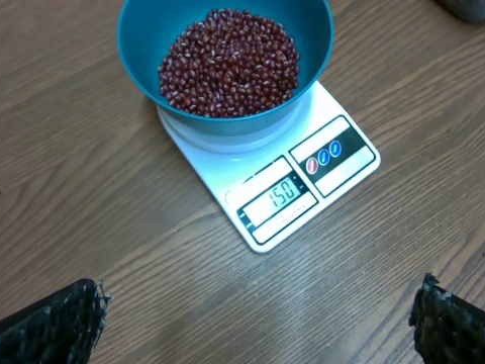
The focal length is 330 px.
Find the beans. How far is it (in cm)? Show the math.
Position in the image: (229, 61)
Edge pixels: (162, 63), (298, 63)
Apparent size = 298 - 162 = 136 px
Actual size ≈ 12.6 cm
Distance from the camera = focal length * actual size / apparent size = 330 * 12.6 / 136 = 30.6 cm
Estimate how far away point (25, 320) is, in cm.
6.8
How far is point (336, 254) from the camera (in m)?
0.301
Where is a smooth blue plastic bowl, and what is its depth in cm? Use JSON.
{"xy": [136, 42], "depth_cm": 26.6}
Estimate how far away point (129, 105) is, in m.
0.346
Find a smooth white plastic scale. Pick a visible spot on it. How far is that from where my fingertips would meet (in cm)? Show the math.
Where the fingertips would meet: at (258, 299), depth ≈ 9.5 cm
Smooth white plastic scale: at (214, 174), depth ≈ 30.1 cm
Forward = object depth - fingertip depth = 30.1 - 9.5 = 20.6 cm
Right of the fingertips ≈ -4.2 cm
Down from the fingertips ≈ -4.2 cm
Total distance = sqrt(forward^2 + right^2 + down^2) = sqrt(20.6^2 + (-4.2)^2 + (-4.2)^2) = 21.4 cm
